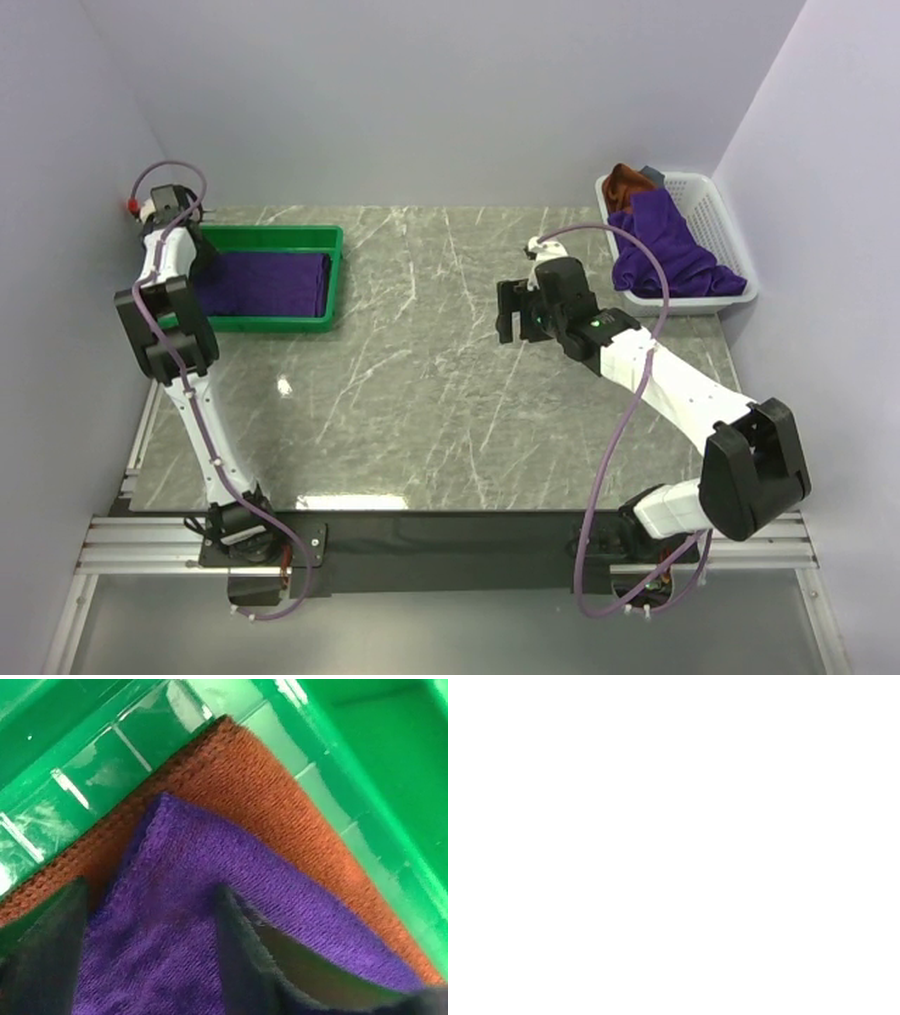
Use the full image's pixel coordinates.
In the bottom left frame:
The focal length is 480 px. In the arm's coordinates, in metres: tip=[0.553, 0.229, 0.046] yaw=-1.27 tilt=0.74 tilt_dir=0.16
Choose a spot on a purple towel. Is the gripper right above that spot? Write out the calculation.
Purple towel: at (171, 847)
Where the gripper would land: (149, 893)
Offset right in the image ≈ 0.006 m
Offset up in the image ≈ 0.015 m
Image right, in the arm's axes = (cos(yaw), sin(yaw)) = (cos(-1.27), sin(-1.27)) = (0.296, -0.955)
Image up, in the arm's axes = (-sin(yaw), cos(yaw)) = (0.955, 0.296)
Move = offset right × image right + offset up × image up = 0.006 × (0.296, -0.955) + 0.015 × (0.955, 0.296) = (0.016, -0.001) m
Target = tip + move = (0.553, 0.229) + (0.016, -0.001) = (0.569, 0.228) m
Length of the move = √(0.016² + (-0.001)²) = 0.016 m
Lined up (within 0.02 m)? 0.016 < 0.02, so yes
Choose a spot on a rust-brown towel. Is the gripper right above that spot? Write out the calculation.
Rust-brown towel: at (207, 774)
Where the gripper would land: (149, 893)
Offset right in the image ≈ 0.018 m
Offset up in the image ≈ 0.037 m
Image right, in the arm's axes = (cos(yaw), sin(yaw)) = (cos(-1.27), sin(-1.27)) = (0.296, -0.955)
Image up, in the arm's axes = (-sin(yaw), cos(yaw)) = (0.955, 0.296)
Move = offset right × image right + offset up × image up = 0.018 × (0.296, -0.955) + 0.037 × (0.955, 0.296) = (0.041, -0.006) m
Target = tip + move = (0.553, 0.229) + (0.041, -0.006) = (0.594, 0.223) m
Length of the move = √(0.041² + (-0.006)²) = 0.041 m
Lined up (within 0.02 m)? 0.041 ≥ 0.02, so no
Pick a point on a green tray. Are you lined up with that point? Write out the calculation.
Green tray: at (390, 724)
Where the gripper would land: (149, 893)
Offset right in the image ≈ 0.065 m
Offset up in the image ≈ 0.052 m
Image right, in the arm's axes = (cos(yaw), sin(yaw)) = (cos(-1.27), sin(-1.27)) = (0.296, -0.955)
Image up, in the arm's axes = (-sin(yaw), cos(yaw)) = (0.955, 0.296)
Move = offset right × image right + offset up × image up = 0.065 × (0.296, -0.955) + 0.052 × (0.955, 0.296) = (0.069, -0.047) m
Target = tip + move = (0.553, 0.229) + (0.069, -0.047) = (0.622, 0.182) m
Length of the move = √(0.069² + (-0.047)²) = 0.083 m
Lined up (within 0.02 m)? 0.083 ≥ 0.02, so no
